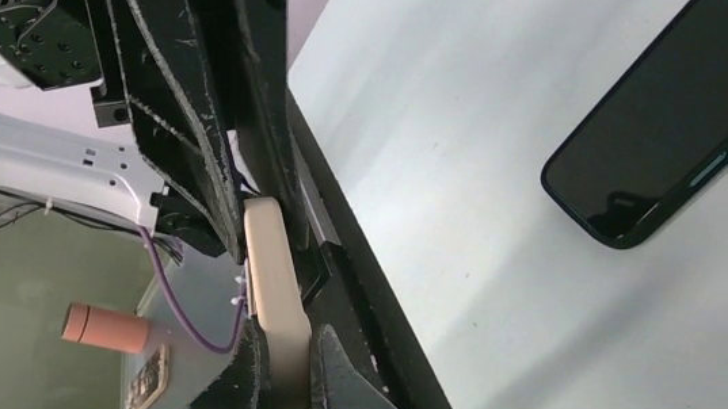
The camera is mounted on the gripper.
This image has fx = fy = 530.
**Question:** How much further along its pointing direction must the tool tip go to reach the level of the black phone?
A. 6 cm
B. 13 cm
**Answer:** B

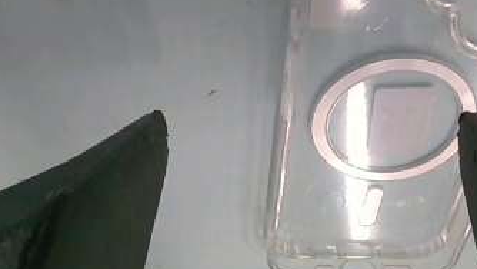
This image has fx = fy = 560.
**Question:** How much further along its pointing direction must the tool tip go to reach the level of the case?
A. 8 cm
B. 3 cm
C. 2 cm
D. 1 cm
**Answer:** B

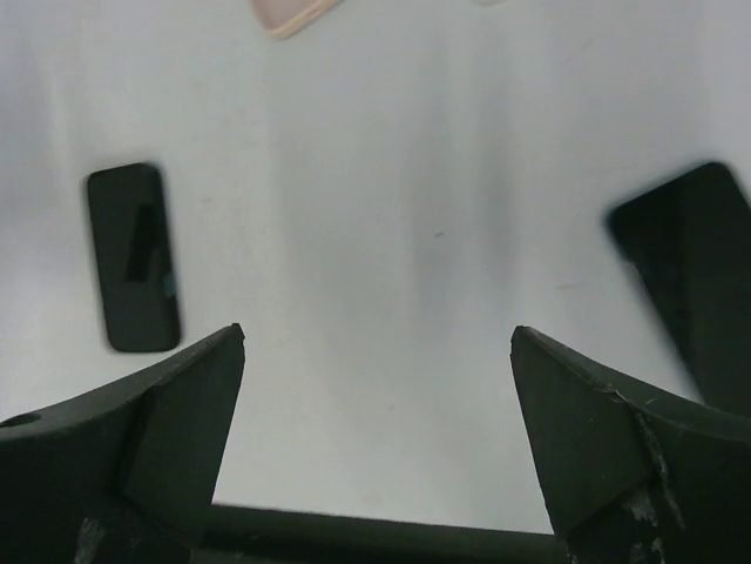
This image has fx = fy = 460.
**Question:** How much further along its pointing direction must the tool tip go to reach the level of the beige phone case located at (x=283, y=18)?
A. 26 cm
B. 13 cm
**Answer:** A

